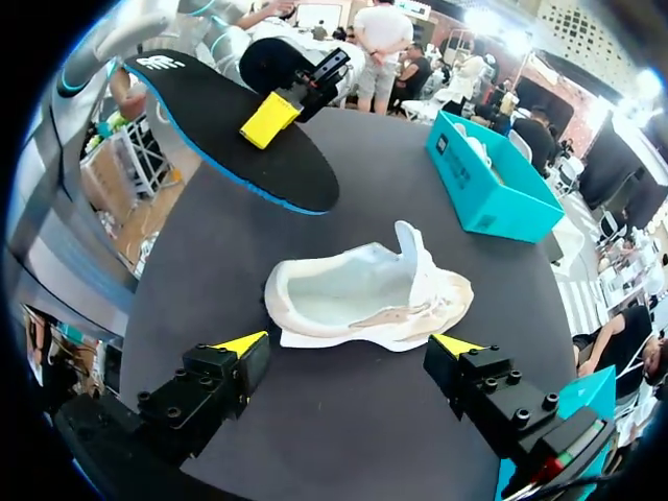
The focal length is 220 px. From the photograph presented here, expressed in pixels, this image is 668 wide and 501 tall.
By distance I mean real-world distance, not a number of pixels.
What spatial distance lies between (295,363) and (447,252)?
0.326 metres

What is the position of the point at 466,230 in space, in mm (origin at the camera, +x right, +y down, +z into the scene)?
(254, -58, 430)

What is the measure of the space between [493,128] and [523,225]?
16.043ft

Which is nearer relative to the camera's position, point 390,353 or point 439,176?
point 390,353

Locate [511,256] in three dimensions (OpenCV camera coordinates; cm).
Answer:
(38.6, -0.1, 41.8)

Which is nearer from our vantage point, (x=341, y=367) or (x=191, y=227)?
(x=341, y=367)

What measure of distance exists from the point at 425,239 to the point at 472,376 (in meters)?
0.359

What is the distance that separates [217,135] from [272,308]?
0.156m

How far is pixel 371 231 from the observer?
15.41 inches

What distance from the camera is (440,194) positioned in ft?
1.598

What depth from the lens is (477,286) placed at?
359 mm

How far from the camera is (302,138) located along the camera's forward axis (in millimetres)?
160

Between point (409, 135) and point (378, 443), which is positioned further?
point (409, 135)

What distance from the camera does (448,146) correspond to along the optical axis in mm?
480

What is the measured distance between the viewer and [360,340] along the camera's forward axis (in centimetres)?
28.6

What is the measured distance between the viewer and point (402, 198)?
1.487 ft

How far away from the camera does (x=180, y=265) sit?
29.8cm
